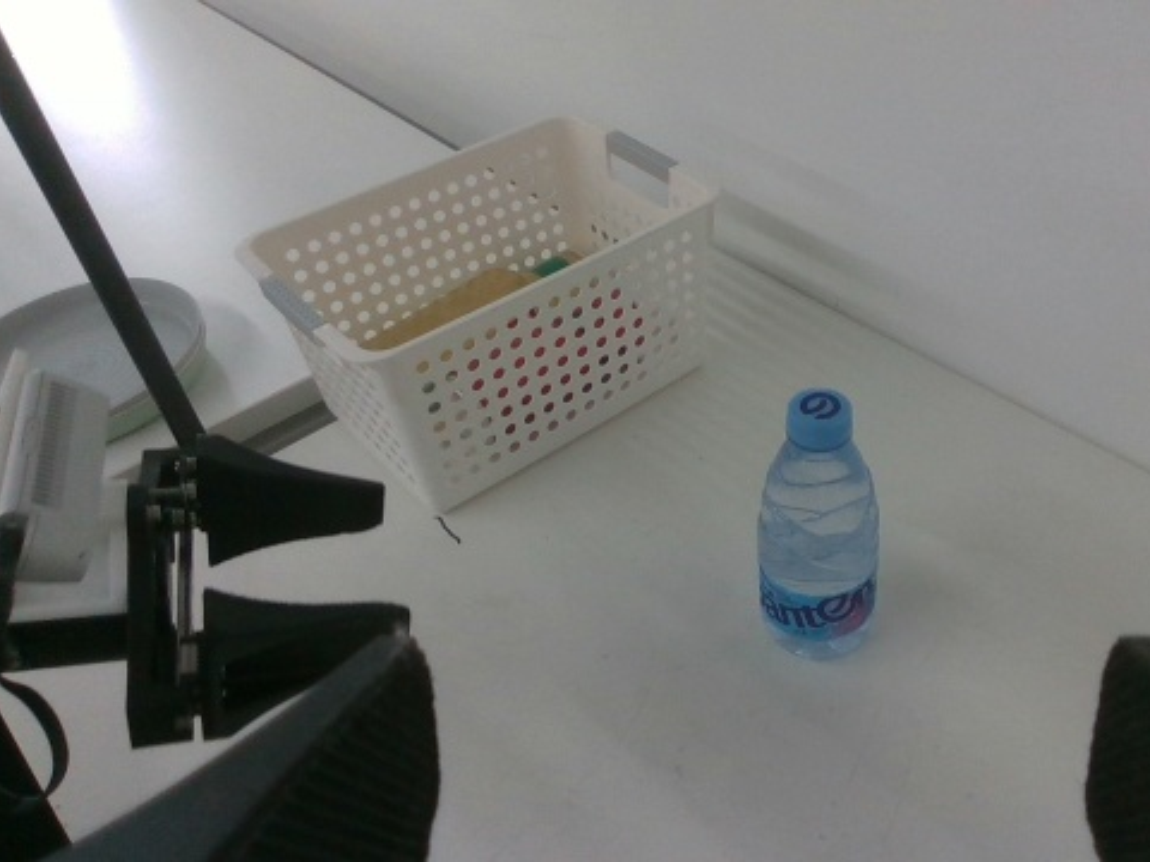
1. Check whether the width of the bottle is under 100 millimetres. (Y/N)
Y.
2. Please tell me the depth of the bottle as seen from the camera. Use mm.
528 millimetres.
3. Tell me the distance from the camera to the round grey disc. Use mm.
798 millimetres.
